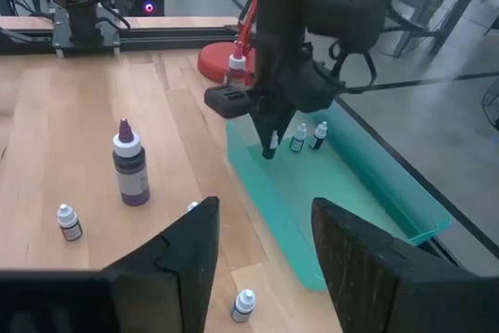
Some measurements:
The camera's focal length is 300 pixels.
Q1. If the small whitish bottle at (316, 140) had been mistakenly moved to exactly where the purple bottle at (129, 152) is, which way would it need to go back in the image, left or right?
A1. right

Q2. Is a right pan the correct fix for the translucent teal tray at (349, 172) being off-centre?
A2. yes

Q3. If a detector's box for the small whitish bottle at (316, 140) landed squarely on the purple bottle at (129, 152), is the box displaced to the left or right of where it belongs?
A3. left

